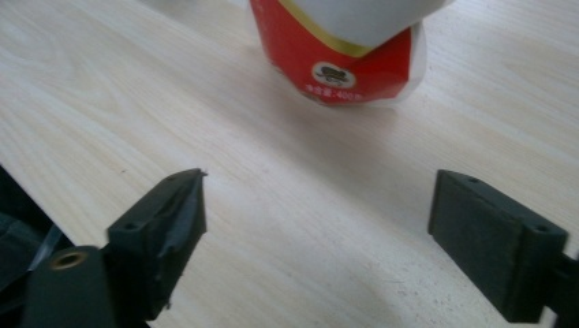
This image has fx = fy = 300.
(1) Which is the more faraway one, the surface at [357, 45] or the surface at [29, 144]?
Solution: surface at [29, 144]
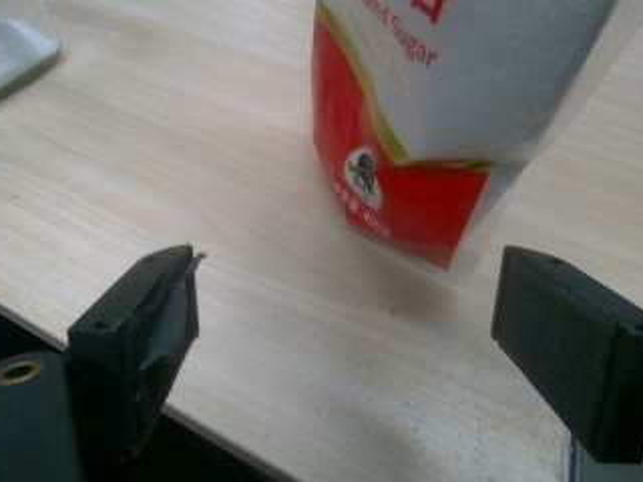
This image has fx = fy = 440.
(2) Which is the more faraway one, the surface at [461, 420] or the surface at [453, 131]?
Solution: surface at [461, 420]
